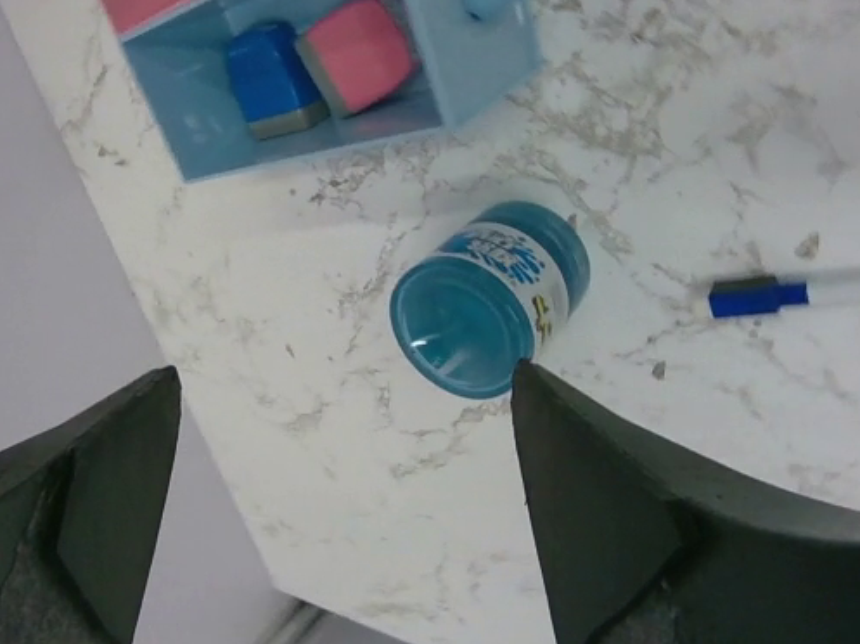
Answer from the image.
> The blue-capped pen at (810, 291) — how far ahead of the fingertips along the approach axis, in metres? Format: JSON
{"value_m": 0.082}
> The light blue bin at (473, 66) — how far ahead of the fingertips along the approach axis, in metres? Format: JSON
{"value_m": 0.132}
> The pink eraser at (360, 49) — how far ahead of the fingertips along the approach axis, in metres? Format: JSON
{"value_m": 0.189}
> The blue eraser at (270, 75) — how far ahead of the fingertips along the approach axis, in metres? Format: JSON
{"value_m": 0.216}
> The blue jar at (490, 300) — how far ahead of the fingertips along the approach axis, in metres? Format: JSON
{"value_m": 0.084}
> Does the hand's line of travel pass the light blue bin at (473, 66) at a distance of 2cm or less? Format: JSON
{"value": false}
